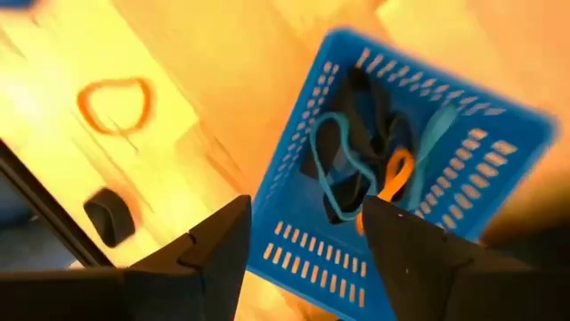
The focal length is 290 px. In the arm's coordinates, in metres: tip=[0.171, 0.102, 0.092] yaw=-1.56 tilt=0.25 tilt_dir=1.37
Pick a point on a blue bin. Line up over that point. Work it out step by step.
Blue bin: pixel (309, 253)
Where the gripper would land: (332, 149)
Offset right in the image: about -0.012 m
Offset up in the image: about -0.080 m
Image right, in the arm's axes = (cos(yaw), sin(yaw)) = (cos(-1.56), sin(-1.56)) = (0.011, -1.000)
Image up, in the arm's axes = (-sin(yaw), cos(yaw)) = (1.000, 0.011)
Move = offset right * image right + offset up * image up = -0.012 * (0.011, -1.000) + (-0.080) * (1.000, 0.011) = (-0.080, 0.011) m
New position = tip + move = (0.171, 0.102) + (-0.080, 0.011) = (0.091, 0.113) m
Distance to move = sqrt((-0.080)^2 + 0.011^2) = 0.081 m
Lined up before the move (within 0.02 m)? 0.081 >= 0.02, so no
